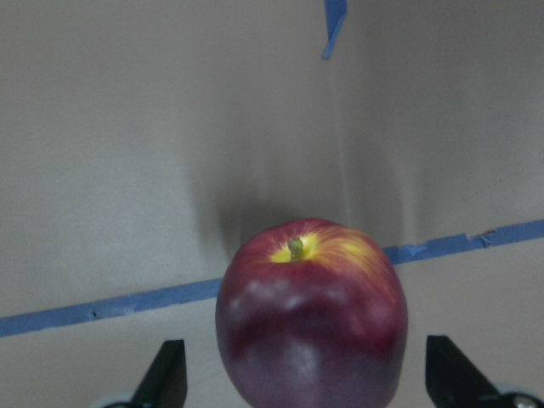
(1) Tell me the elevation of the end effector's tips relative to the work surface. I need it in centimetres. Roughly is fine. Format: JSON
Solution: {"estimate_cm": 4}
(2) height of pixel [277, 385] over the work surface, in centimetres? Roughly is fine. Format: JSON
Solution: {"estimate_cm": 7}
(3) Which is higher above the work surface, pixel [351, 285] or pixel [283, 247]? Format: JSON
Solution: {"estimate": "pixel [351, 285]"}
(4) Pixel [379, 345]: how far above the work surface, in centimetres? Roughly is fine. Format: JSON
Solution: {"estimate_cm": 7}
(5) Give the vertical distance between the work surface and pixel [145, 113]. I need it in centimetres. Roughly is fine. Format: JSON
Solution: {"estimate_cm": 0}
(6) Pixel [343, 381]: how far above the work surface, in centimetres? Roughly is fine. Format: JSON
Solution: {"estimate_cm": 7}
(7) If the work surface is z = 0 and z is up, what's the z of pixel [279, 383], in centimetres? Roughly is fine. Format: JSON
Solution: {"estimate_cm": 7}
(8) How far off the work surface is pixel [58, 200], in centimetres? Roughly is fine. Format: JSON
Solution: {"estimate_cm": 0}
